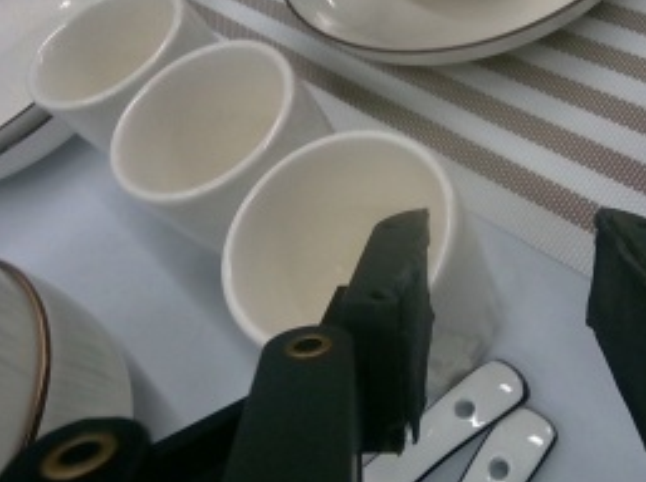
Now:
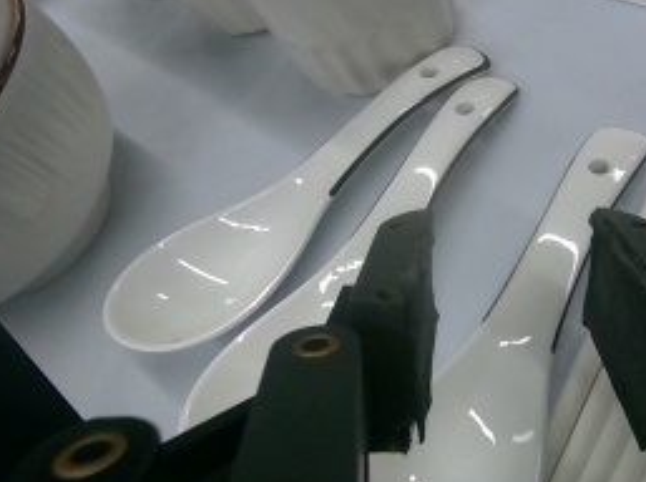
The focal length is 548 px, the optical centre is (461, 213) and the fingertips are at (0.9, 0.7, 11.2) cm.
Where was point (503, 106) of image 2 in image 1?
[541, 465]
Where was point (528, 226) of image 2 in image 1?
out of view
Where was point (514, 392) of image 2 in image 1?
out of view
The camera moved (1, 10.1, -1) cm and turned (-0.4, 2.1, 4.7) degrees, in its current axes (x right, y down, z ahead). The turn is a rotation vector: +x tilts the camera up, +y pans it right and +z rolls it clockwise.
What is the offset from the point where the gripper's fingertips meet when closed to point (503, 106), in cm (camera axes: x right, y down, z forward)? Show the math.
In image 1: (541, 465)
Lens distortion: small
Corrected for the turn = (541, 465) rotated by (0.4, -2.1, -4.7) degrees = (540, 453)
Disparity in y = 453 - 106 = 347 px
Pixels from centre = 453 - 213 = 240 px
Depth = (focal length * move down - pixels from centre * move ahead) / disparity = (548 * 10.1 - 240 * (-1)) / 347 = (5534.8 - (-240)) / 347 = 5774.8 / 347 = 16.6 cm
Right of the camera = (x - centre x) * depth / focal length = (503 - 461) * 16.6 / 548 = 1.3 cm
Down from the camera = (y - centre y) * depth / focal length = (106 - 213) * 16.6 / 548 = -3.2 cm
Offset = (right, down, depth) - fingertips = (1.3, -3.2, 16.6) - (0.9, 0.7, 11.2) = (0.4, -3.9, 5.4) cm
Between the fingers? no
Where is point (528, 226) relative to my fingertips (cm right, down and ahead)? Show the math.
In image 1: out of view, so can't triangulate
Depth by eye ~ 15.5 cm
Right of the camera = (x - centre x) * depth / focal length = (528 - 461) * 15.5 / 548 = 1.9 cm
Down from the camera = (y - centre y) * depth / focal length = (226 - 213) * 15.5 / 548 = 0.4 cm
Offset = (right, down, depth) - fingertips = (1.9, 0.4, 15.5) - (0.9, 0.7, 11.2) = (1.0, -0.3, 4.3) cm
Between the fingers? no
